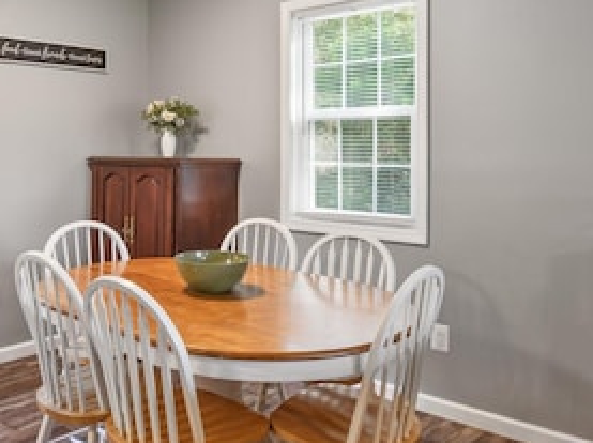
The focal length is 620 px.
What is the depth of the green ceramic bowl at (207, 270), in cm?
226.6
